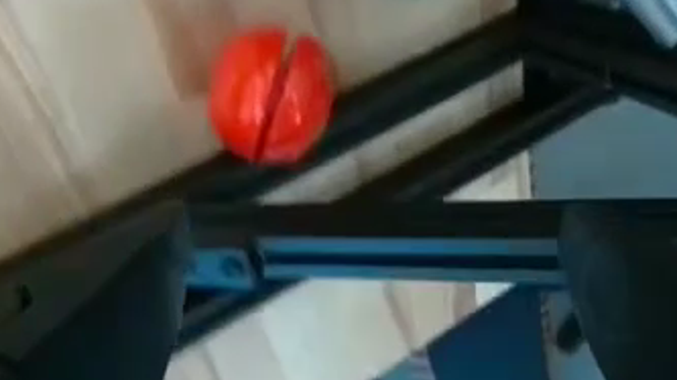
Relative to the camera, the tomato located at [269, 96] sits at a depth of 28.1 cm.
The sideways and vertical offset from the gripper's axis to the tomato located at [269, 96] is 3.2 cm left and 3.2 cm down.
